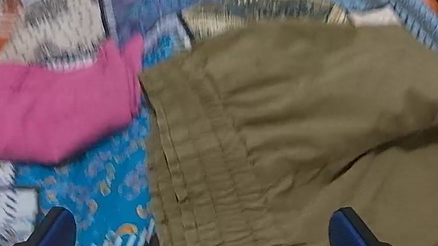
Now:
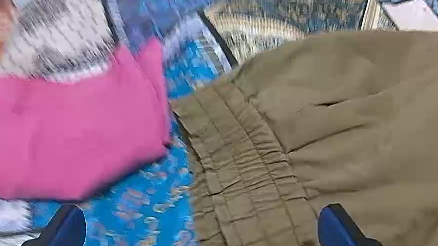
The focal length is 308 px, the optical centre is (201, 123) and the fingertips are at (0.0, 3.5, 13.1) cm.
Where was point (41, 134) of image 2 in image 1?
[32, 109]
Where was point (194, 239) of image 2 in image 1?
[142, 177]
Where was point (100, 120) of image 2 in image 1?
[83, 98]
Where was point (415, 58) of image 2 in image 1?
[359, 43]
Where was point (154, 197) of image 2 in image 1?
[117, 153]
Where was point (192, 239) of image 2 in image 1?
[140, 178]
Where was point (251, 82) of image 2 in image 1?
[201, 55]
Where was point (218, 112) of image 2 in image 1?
[172, 77]
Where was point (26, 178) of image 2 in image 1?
[15, 142]
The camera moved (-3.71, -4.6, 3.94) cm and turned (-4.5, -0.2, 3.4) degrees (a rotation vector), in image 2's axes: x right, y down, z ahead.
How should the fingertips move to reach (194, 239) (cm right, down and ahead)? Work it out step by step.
Same point in image 1: (142, 177)
Lens distortion: small
Corrected for the turn = (142, 177) rotated by (4.5, 0.2, -3.4) degrees = (146, 156)
Disparity in y = 156 - 239 = -83 px
Pixels from centre = 156 - 123 = 33 px
Depth = (focal length * move down - pixels from centre * move ahead) / disparity = (308 * (-4.6) - 33 * 3.94) / (-83) = (-1416.8 - 130.02) / (-83) = -1546.82 / (-83) = 18.6 cm
Right of the camera ≈ -0.5 cm
Down from the camera ≈ 7.4 cm
From the fingertips = (right, down, depth) - fingertips = (-0.5, 7.4, 18.6) - (0.0, 3.5, 13.1) = (-0.5, 3.9, 5.5) cm
Between the fingers? no
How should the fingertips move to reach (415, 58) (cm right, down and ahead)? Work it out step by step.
Same point in image 1: (359, 43)
Lens distortion: too large to triangulate
Depth ≈ 23.3 cm
Right of the camera ≈ 20.0 cm
Down from the camera ≈ -6.1 cm
From the fingertips = (right, down, depth) - fingertips = (20.0, -6.1, 23.3) - (0.0, 3.5, 13.1) = (20.0, -9.6, 10.2) cm
Between the fingers? no
